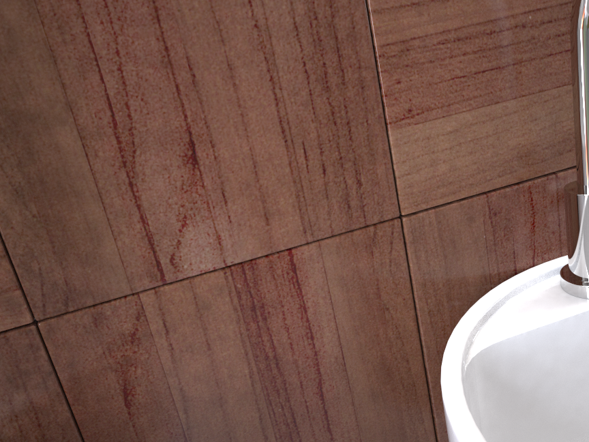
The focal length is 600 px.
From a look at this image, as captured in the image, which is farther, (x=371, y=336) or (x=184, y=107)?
(x=371, y=336)

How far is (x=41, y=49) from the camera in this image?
43 cm

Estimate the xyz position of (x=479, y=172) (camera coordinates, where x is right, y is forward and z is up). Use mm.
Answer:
(166, 539, 44)

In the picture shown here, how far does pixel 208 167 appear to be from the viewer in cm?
48

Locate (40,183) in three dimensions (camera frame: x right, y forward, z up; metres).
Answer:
(-0.19, 0.46, 0.03)

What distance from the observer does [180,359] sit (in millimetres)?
522

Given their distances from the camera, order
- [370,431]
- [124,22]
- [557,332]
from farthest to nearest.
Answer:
[370,431], [557,332], [124,22]

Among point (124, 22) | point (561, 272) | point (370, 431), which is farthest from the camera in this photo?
point (370, 431)

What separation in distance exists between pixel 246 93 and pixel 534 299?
1.03 feet

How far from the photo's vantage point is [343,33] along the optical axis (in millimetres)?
477

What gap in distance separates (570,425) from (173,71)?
0.46m

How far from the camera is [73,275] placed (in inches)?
19.0

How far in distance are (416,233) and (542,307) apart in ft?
0.42

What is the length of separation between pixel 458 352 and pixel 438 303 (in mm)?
99

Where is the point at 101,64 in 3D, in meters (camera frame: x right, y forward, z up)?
(-0.14, 0.44, 0.11)

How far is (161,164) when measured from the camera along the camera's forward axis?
473mm

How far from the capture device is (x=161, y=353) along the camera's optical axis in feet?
1.70

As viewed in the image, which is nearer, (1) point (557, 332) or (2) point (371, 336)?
(1) point (557, 332)

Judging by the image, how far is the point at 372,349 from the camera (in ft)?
1.85

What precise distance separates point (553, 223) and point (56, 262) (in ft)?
1.46

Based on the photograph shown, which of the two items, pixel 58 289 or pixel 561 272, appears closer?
pixel 58 289

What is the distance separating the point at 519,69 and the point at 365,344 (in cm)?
28

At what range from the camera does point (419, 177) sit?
0.53m
